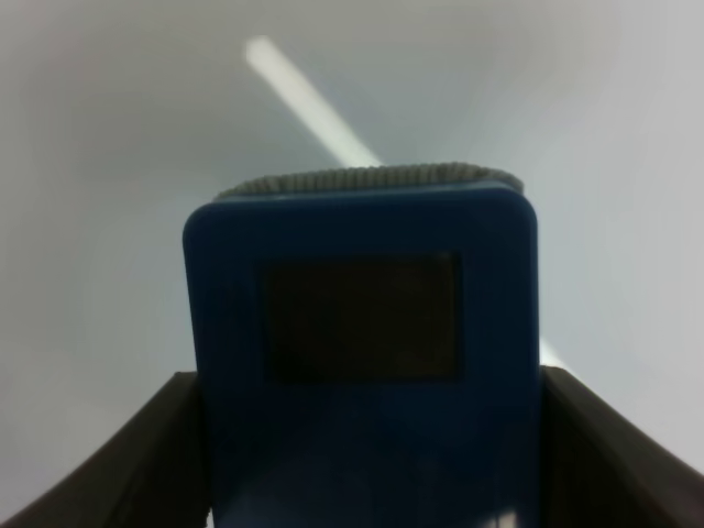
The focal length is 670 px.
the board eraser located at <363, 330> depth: 10.1cm.
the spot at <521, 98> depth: 20.1cm.
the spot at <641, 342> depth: 20.7cm.
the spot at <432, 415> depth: 10.2cm.
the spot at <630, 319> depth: 20.6cm.
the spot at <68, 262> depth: 19.7cm.
